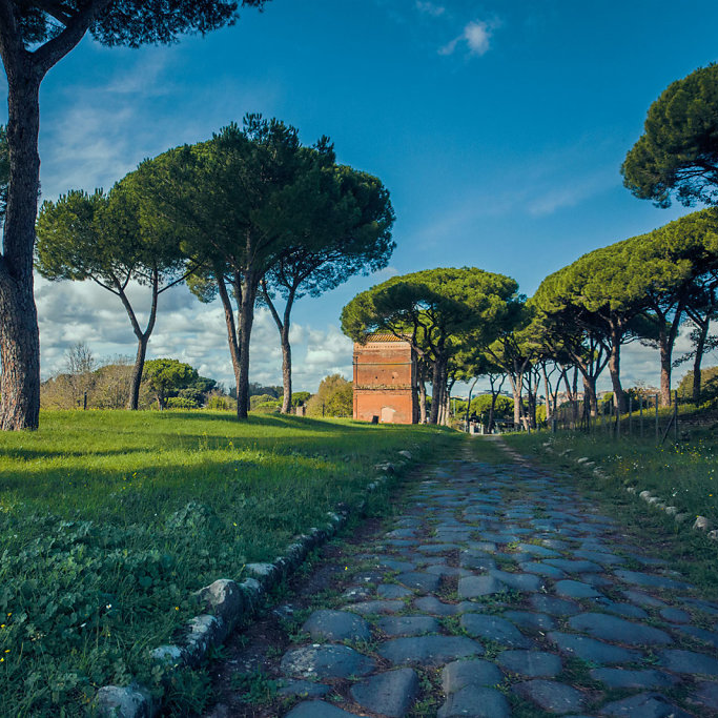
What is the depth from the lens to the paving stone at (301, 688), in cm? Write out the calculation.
Opposite edges: (278, 686), (328, 692)
Real size across the line of sight: about 21.9 cm
Size in pixels = sqrt((328 - 278)^2 + (692 - 686)^2) = 50 px
Focal length: about 520 px
Depth = focal length * real size / size in pixels = 520 * 21.9 / 50 = 227.8 cm
